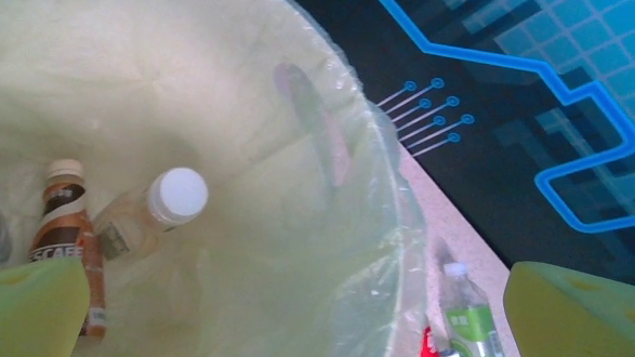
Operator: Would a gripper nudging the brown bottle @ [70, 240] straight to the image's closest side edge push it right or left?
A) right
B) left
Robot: B
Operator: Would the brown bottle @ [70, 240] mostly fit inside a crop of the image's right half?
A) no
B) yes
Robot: A
